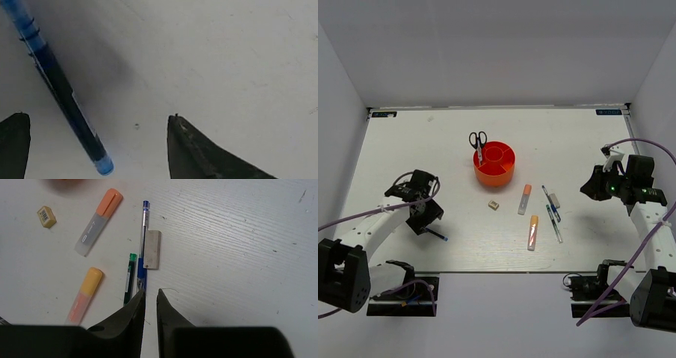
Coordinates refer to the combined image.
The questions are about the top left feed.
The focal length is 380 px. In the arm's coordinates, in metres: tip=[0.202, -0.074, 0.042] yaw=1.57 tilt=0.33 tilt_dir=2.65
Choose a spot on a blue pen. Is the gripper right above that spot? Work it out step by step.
Blue pen: pixel (40, 52)
Going straight down, the gripper lands at: (87, 75)
Error right in the picture ≈ -0.020 m
Error up in the picture ≈ 0.016 m
Picture right, in the arm's axes = (cos(yaw), sin(yaw)) = (cos(1.57), sin(1.57)) = (0.001, 1.000)
Picture up, in the arm's axes = (-sin(yaw), cos(yaw)) = (-1.000, 0.001)
Move = error right × picture right + error up × picture up = -0.020 × (0.001, 1.000) + 0.016 × (-1.000, 0.001) = (-0.016, -0.020) m
Target = tip + move = (0.202, -0.074) + (-0.016, -0.020) = (0.186, -0.094) m
Length of the move = √((-0.016)² + (-0.020)²) = 0.026 m
Lined up (within 0.02 m)? 0.026 ≥ 0.02, so no
